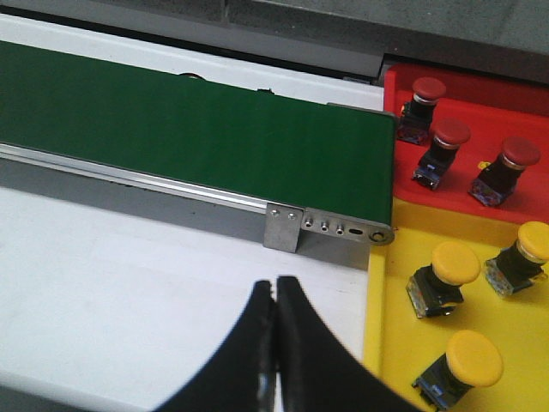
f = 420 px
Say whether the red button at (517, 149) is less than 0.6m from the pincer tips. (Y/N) Y.
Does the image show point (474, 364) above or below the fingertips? Below.
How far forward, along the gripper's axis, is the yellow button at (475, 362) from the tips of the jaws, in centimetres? 13.1
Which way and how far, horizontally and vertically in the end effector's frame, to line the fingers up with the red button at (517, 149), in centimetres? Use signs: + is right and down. [+23.7, +3.4]
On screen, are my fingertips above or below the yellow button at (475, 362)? Above.
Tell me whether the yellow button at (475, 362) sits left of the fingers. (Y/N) N.
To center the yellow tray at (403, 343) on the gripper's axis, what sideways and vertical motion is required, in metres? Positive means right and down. [+0.109, +0.177]
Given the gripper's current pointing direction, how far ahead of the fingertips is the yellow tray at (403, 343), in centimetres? 20.2
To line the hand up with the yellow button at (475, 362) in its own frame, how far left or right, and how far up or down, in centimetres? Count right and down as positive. [+13.2, +13.4]
